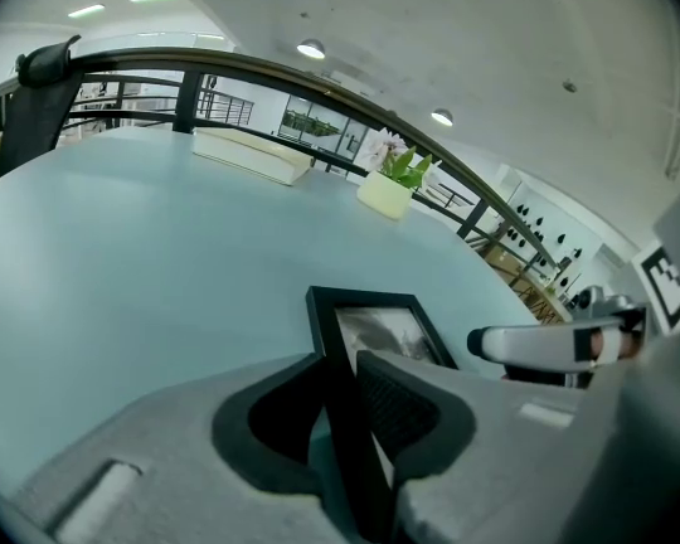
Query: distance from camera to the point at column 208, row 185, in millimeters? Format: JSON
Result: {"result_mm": 202}
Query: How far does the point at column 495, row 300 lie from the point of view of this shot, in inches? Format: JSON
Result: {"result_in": 12.7}
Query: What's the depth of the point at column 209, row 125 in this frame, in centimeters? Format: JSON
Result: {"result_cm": 43.3}
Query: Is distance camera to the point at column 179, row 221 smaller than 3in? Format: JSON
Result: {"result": false}
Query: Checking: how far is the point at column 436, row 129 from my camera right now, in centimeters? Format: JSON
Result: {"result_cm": 392.0}
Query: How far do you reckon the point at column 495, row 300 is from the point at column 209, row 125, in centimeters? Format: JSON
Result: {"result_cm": 91.6}
